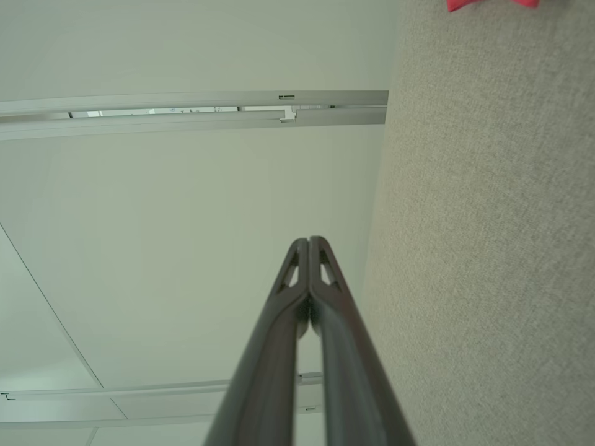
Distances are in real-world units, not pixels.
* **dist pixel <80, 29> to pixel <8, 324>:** 898 mm
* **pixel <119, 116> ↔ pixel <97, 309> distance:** 600 mm
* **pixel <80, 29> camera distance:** 576 mm
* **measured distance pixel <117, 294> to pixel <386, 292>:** 833 mm
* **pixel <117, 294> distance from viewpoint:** 899 mm
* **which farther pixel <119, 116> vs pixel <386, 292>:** Pixel <119, 116>
